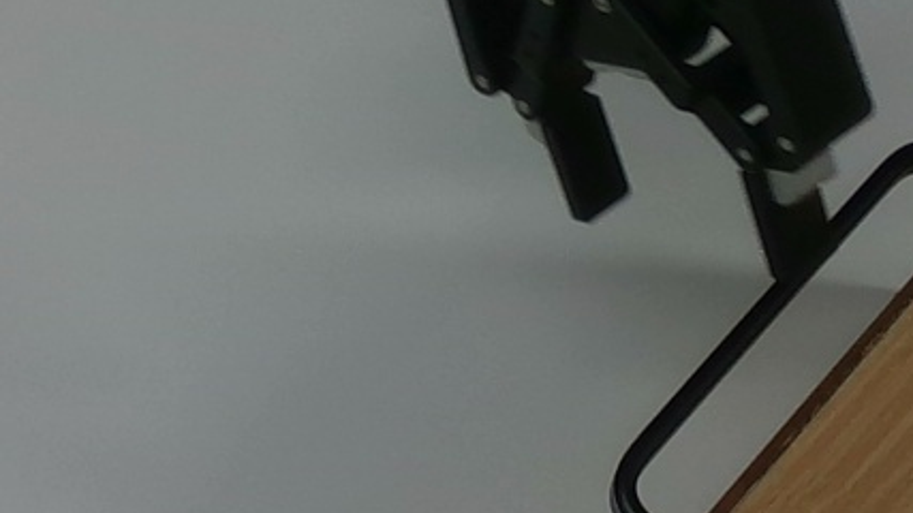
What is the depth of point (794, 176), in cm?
52.2
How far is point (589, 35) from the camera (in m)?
0.554
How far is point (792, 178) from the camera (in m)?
0.522
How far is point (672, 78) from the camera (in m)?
0.522
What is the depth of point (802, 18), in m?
0.497
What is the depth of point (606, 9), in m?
0.526
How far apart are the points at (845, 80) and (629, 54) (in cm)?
6.1
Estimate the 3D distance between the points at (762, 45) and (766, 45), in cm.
0.2
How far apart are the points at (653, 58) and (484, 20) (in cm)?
8.7
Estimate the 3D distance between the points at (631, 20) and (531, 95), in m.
0.076
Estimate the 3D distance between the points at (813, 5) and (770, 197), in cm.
6.1
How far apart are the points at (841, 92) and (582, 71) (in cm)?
11.1
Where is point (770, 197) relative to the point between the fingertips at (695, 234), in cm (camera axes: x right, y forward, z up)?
1.2, -5.3, 1.3
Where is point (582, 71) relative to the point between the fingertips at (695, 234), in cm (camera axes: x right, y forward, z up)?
-3.3, 1.9, 5.0
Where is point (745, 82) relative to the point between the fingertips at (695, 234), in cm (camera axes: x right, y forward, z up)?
0.6, -4.8, 4.5
